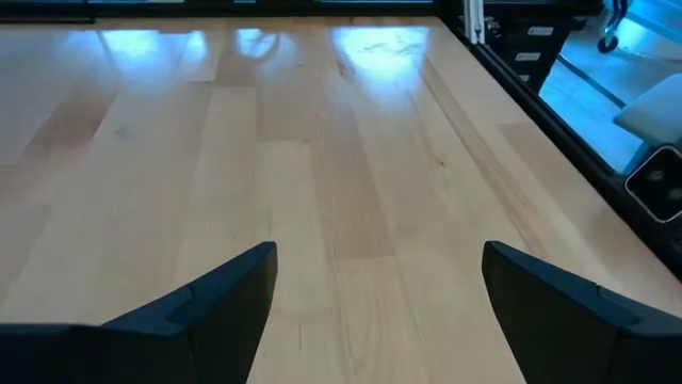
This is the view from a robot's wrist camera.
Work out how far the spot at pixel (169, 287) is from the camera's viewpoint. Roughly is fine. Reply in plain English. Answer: The camera's distance to the spot at pixel (169, 287) comes out to 0.20 meters.
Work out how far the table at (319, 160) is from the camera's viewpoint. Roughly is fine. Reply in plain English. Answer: The camera's distance to the table at (319, 160) comes out to 0.29 meters.
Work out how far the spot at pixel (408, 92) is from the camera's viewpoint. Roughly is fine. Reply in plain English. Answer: The camera's distance to the spot at pixel (408, 92) comes out to 0.38 meters.
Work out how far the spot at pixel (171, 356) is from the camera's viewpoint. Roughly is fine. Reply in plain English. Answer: The camera's distance to the spot at pixel (171, 356) comes out to 0.05 meters.
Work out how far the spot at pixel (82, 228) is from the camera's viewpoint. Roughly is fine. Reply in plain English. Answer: The camera's distance to the spot at pixel (82, 228) comes out to 0.23 meters.
